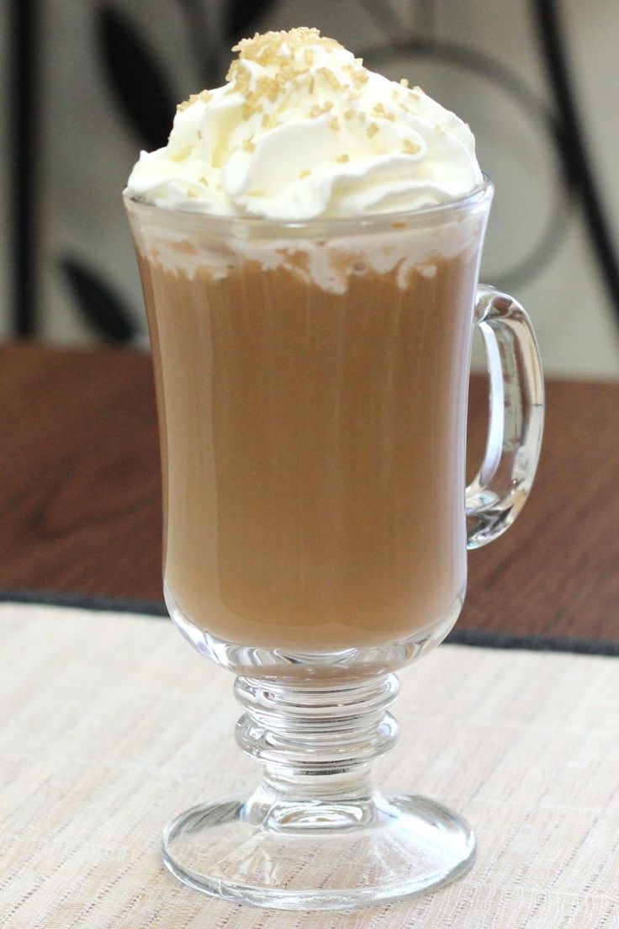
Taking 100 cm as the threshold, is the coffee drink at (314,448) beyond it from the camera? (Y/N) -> N
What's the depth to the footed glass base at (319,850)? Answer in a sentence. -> The estimated depth of the footed glass base at (319,850) from the camera is 48.8 cm.
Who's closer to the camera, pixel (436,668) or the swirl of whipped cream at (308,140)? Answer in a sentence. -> Pixel (436,668) and the swirl of whipped cream at (308,140) differ in depth, and the closer of them is the swirl of whipped cream at (308,140).
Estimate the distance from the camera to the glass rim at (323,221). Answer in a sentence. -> The glass rim at (323,221) has a depth from the camera of 44.0 cm.
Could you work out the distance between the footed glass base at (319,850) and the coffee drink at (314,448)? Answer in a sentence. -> The coffee drink at (314,448) lies at a distance from the footed glass base at (319,850) of about 9.2 cm.
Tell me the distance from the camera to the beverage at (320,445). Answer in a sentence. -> In this image, the depth of the beverage at (320,445) is roughly 45.8 cm.
